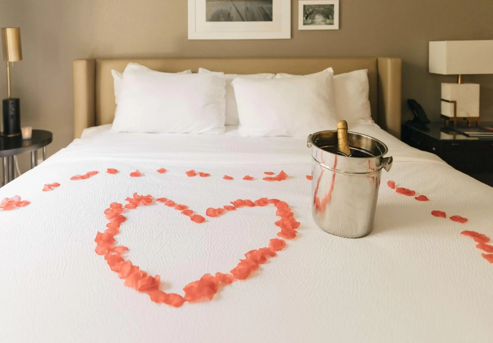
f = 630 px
Sanity check: how long is the upholstered headboard seen at (105, 106) really?
1: 374cm
2: 192cm
2
Determine the length of the white pillow seen at (170, 102).
1: 35cm
2: 57cm
2
